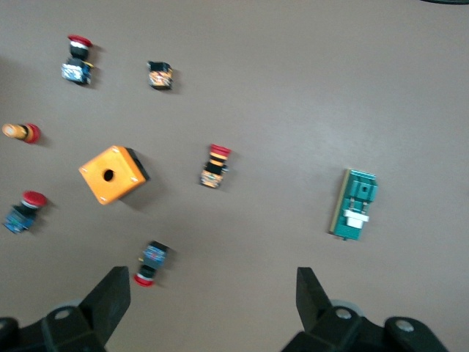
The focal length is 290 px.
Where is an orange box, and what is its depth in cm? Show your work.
Pixel: (114, 172)
Endpoints: (101, 153), (126, 193)
Span in pixels = √((126 - 101)² + (193 - 153)²) = 47 px
Real span ≈ 7.8 cm
Depth = focal length · real span / span in pixels = 290 · 7.8 / 47 = 48.1 cm
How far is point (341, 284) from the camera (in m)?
0.527
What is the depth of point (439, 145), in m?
0.503
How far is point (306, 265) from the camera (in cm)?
52.9
